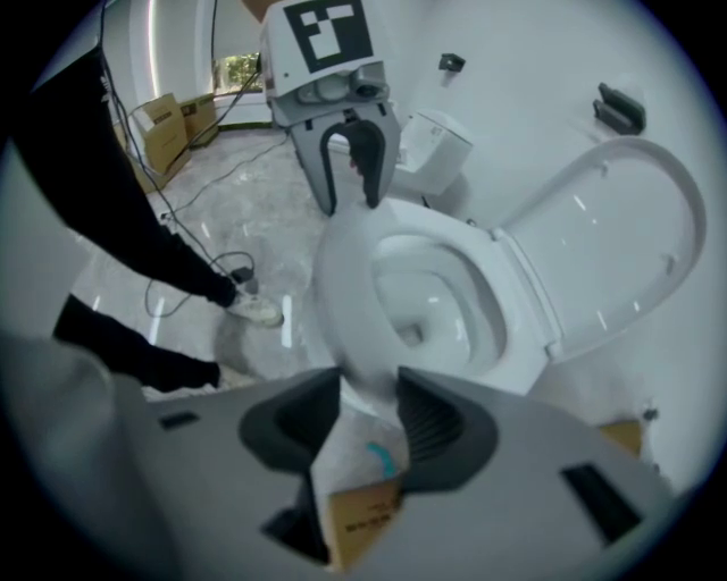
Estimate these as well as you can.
Is the point at (344,171) at a shallower depth than the point at (268,153)? (yes/no)
Answer:
yes
how far away is the point at (294,184) from the camera in this shot
Answer:
1.031 m
So how much further back is the point at (511,268) than the point at (373,128), then?
Answer:
0.239 m
the camera and the point at (289,317) less than 0.3 m apart? (yes/no)
Answer:
no
What's the z-distance of the point at (226,378) from the camera?
Answer:
0.394 m
